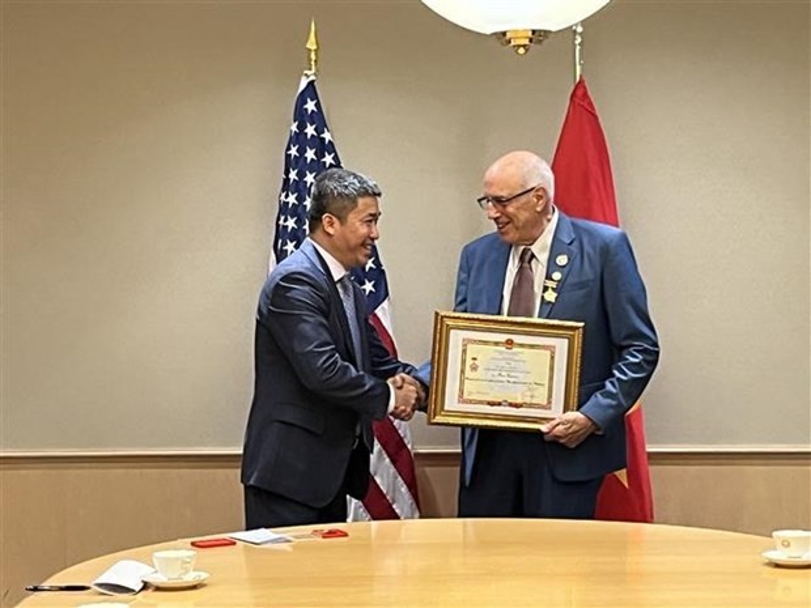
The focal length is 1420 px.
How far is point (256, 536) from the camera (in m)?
2.998
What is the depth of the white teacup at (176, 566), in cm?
250.8
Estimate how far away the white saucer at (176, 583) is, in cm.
249.0
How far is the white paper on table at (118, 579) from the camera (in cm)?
248.4
